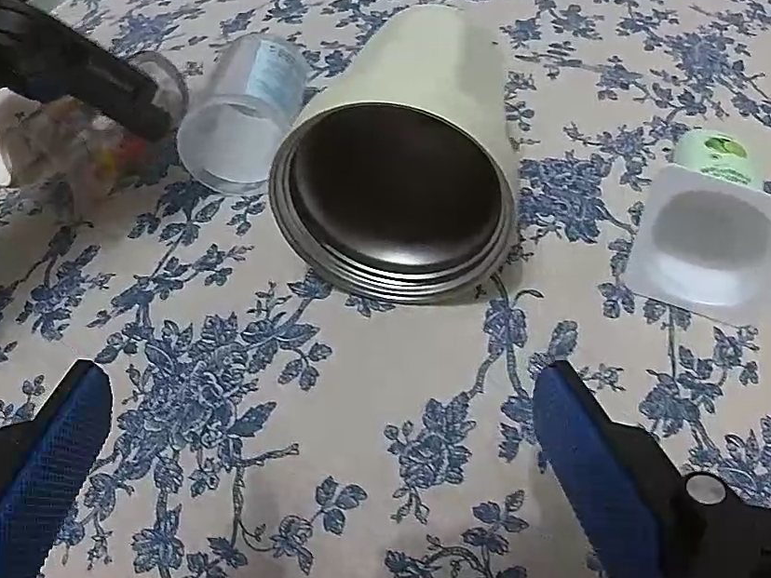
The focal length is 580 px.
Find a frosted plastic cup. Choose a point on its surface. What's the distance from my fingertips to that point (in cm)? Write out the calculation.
Where the fingertips would meet: pixel (326, 373), depth: about 12.9 cm
Frosted plastic cup: pixel (229, 123), depth: about 30.2 cm
Forward = object depth - fingertip depth = 30.2 - 12.9 = 17.3 cm
Right of the fingertips: about -5.0 cm
Down from the fingertips: about -8.6 cm
Distance = sqrt(forward^2 + right^2 + down^2) = sqrt(17.3^2 + (-5.0)^2 + (-8.6)^2) = 20.0 cm
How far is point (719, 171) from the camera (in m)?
0.183
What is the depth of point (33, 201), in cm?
32.7
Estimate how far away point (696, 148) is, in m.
0.201
